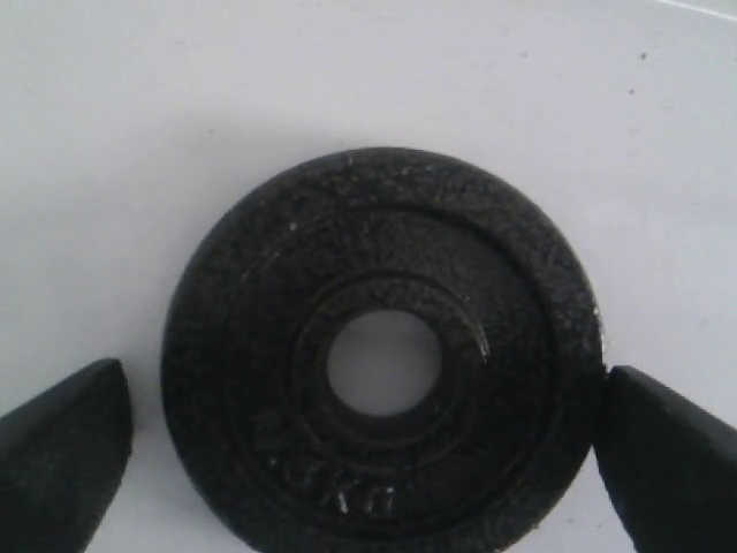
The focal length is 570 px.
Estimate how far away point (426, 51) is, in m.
0.115
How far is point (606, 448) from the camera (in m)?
0.114
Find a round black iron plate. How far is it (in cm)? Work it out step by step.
Location: (362, 230)
Endpoints: (165, 350), (601, 350)
Span in pixels = 601 - 165 = 436 px
True span ≈ 8.4 cm
Distance from the camera = focal length * true span / span in pixels = 570 * 8.4 / 436 = 11.0 cm
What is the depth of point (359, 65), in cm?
11.4
